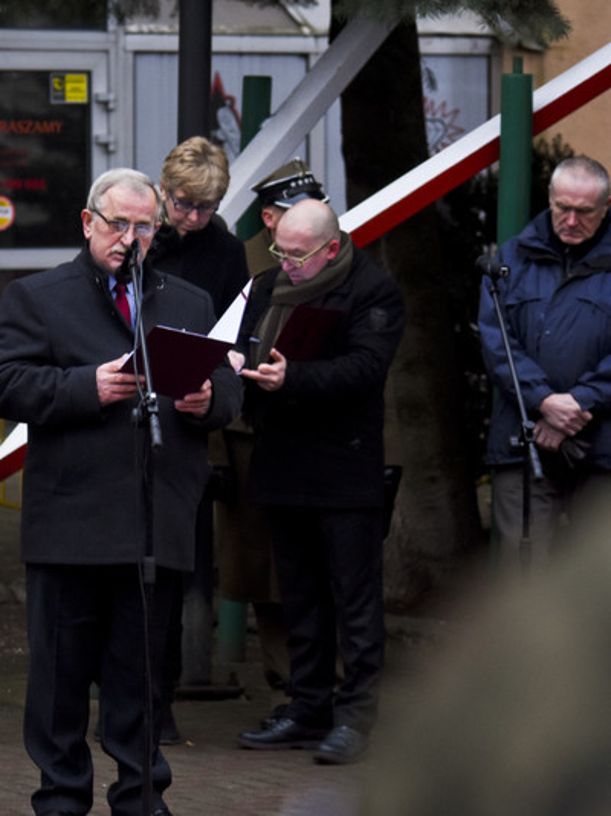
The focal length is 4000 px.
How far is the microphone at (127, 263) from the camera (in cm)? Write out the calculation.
Edges: (136, 239), (118, 282)
Physical span across the line of sight ≈ 12.4 cm
Span in the image = √((136 - 118)² + (282 - 239)²) = 47 px
Distance from the camera = focal length · physical span / span in the image = 4000 · 12.4 / 47 = 1055.3 cm
